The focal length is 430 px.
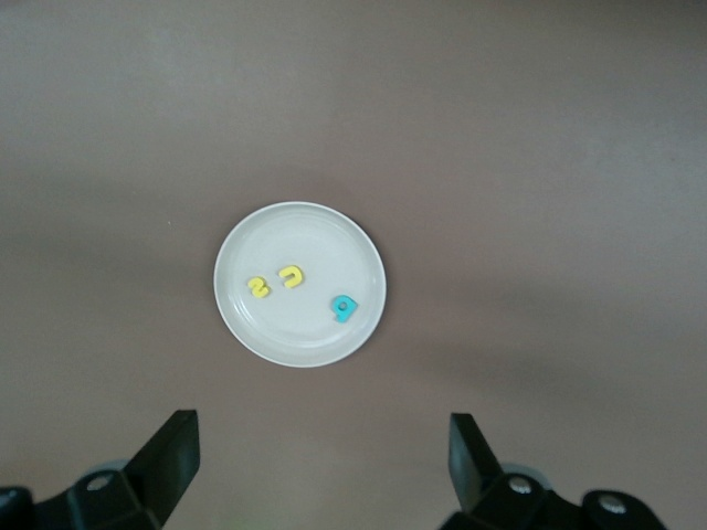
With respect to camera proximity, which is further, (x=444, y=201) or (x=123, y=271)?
(x=123, y=271)

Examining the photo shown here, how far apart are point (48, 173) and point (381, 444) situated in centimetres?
53.1

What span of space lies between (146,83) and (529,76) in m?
0.42

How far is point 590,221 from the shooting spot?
48.3 cm

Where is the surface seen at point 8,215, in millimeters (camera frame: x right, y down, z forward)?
(-425, -62, 517)

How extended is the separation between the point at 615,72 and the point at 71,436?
813 mm

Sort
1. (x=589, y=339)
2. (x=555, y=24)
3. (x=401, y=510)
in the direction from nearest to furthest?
(x=555, y=24) < (x=589, y=339) < (x=401, y=510)

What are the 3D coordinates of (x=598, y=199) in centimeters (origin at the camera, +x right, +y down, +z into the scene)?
(27.2, -7.6, 47.7)

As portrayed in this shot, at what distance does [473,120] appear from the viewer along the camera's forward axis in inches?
18.30

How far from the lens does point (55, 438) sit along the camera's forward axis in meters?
0.59

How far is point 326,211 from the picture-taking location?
473 millimetres

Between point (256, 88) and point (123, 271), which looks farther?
point (123, 271)

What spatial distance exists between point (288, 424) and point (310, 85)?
0.42m

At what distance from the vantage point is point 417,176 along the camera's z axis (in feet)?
1.58

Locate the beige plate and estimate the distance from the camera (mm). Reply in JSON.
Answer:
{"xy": [298, 338], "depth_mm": 529}

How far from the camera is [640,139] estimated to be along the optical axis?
460 millimetres

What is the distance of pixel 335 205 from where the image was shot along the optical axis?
494 millimetres

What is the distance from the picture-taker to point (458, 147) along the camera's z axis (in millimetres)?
472
